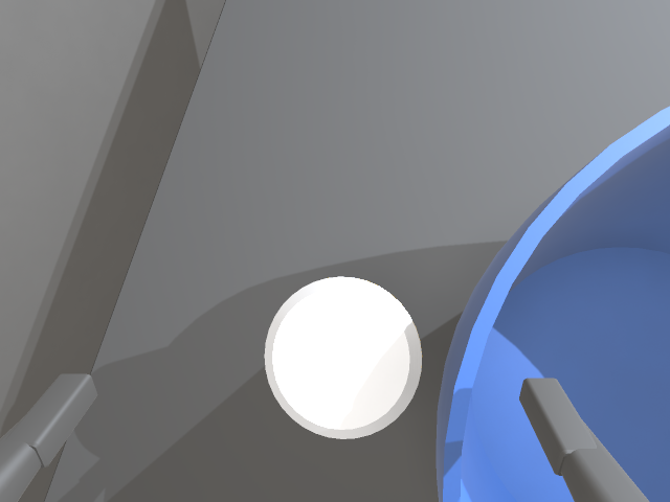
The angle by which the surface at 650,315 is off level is 0 deg.
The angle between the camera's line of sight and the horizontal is 79 deg.
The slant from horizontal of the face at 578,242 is 71 deg.
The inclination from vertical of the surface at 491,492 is 18 deg.
